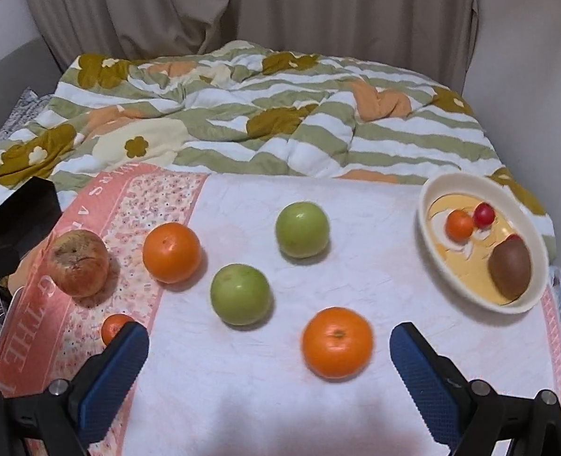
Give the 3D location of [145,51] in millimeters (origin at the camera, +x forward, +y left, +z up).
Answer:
(1084, 628, 857)

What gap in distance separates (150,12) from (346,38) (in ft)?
2.95

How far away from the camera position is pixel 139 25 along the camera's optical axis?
0.96 metres

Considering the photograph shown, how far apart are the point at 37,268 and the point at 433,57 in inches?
64.23

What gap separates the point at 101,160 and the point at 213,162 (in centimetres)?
32.8

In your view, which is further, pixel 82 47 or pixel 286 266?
pixel 82 47

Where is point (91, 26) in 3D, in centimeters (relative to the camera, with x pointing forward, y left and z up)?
(94.1, 91.9, 103.9)

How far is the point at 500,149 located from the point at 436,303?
0.99m

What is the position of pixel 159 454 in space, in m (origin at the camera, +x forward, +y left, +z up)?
(0.170, 0.100, -0.190)

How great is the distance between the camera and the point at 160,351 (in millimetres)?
230

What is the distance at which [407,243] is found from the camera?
299 mm

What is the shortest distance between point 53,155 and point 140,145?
385mm

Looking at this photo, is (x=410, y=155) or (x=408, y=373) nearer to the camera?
(x=408, y=373)

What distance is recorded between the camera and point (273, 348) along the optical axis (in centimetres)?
23.5

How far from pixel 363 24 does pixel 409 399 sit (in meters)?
1.40

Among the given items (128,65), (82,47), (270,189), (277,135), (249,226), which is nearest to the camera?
(249,226)

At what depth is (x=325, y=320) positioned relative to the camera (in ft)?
0.69

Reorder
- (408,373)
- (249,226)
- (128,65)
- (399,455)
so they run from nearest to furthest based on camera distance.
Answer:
(408,373)
(399,455)
(249,226)
(128,65)

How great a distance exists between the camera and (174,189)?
1.151 feet

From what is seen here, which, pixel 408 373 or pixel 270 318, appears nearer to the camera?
pixel 408 373

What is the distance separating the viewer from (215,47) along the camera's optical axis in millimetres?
1140

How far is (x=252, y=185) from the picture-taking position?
354 mm

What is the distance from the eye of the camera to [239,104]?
30.89 inches
